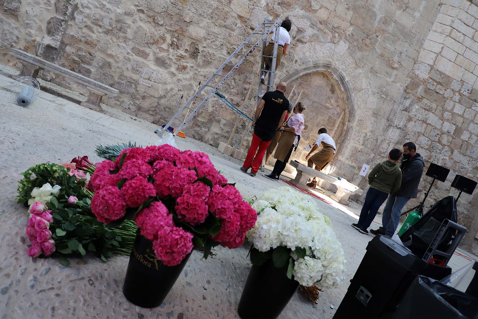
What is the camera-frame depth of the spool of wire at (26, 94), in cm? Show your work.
Opposite edges: (32, 86), (20, 106)
Actual span parallel to the image plane: about 28.7 cm
Span in pixels = sqrt((32 - 20)^2 + (106 - 86)^2) = 23 px
Focal length: about 300 px
Distance from the camera = focal length * actual span / span in pixels = 300 * 28.7 / 23 = 374.3 cm
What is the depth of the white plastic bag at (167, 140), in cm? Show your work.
Opposite edges: (155, 143), (176, 146)
Actual span parallel to the image plane: about 25.9 cm
Span in pixels = sqrt((176 - 155)^2 + (146 - 143)^2) = 21 px
Distance from the camera = focal length * actual span / span in pixels = 300 * 25.9 / 21 = 370.0 cm
